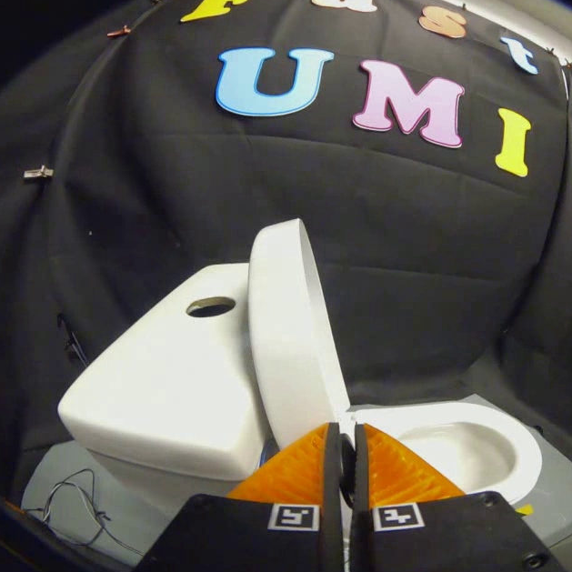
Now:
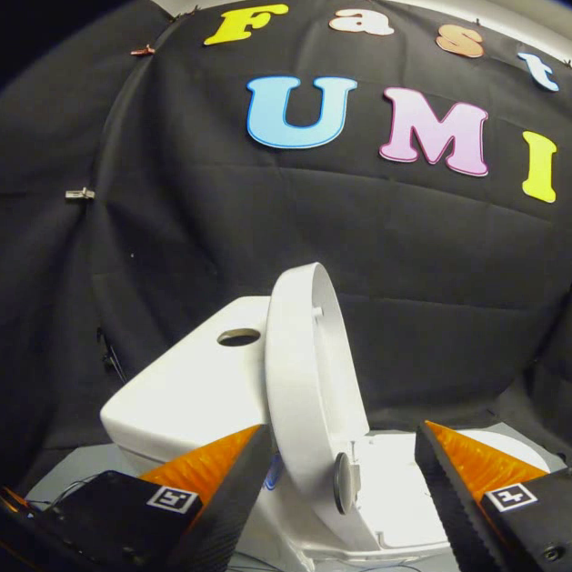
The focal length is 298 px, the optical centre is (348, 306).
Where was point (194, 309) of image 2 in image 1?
[155, 284]
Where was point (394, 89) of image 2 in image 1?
[371, 62]
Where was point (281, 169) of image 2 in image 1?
[249, 137]
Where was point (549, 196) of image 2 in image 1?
[521, 171]
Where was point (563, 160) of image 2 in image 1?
[536, 137]
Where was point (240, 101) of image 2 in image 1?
[211, 71]
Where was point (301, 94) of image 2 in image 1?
[275, 64]
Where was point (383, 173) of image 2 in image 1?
[355, 141]
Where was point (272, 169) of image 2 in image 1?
[240, 137]
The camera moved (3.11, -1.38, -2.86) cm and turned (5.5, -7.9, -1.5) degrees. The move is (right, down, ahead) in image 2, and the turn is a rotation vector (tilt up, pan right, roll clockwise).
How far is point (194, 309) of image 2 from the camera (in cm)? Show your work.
Same point in image 1: (155, 284)
Lens distortion: too large to triangulate
Estimated depth ≈ 84.2 cm
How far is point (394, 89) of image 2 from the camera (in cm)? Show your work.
Same point in image 1: (371, 62)
Lens distortion: too large to triangulate
Estimated depth ≈ 65.6 cm
